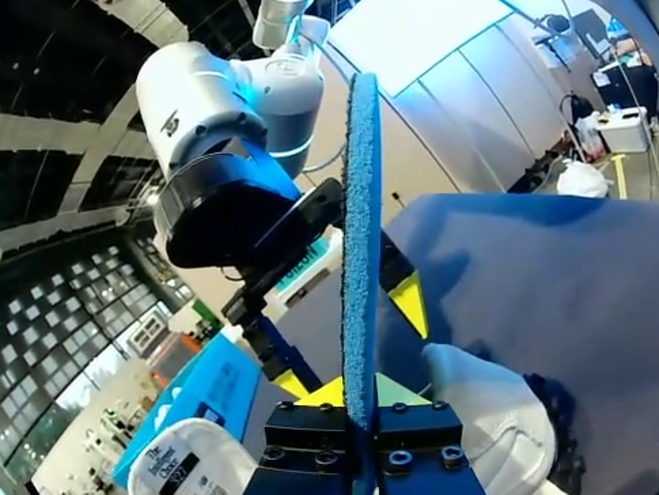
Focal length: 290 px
Please report the distance between the lens and the insole near (363,245).
A) 0.042 metres
B) 0.069 metres
B

From this vantage point, how far off is point (141,393)?
A) 3.478 metres
B) 6.927 metres
C) 4.908 metres
D) 9.776 metres
C

From this vantage point, how far off is point (364,370)?
A) 0.143 metres
B) 0.072 metres
C) 0.283 metres
D) 0.561 metres
B

Give the depth of point (305,411) relative to the camera.
A) 0.206 metres
B) 0.079 metres
C) 0.127 metres
B

Estimate the distance between the camera and point (290,248).
A) 0.025 metres
B) 0.194 metres
C) 0.050 metres
D) 0.098 metres
B

Estimate the extra distance from the camera to point (128,301) compared with point (182,117).
A) 6.046 metres
B) 17.171 metres
C) 8.562 metres
D) 12.125 metres
A

Checking: how far is point (598,302) from my camera right now?
A) 0.224 metres
B) 0.150 metres
B

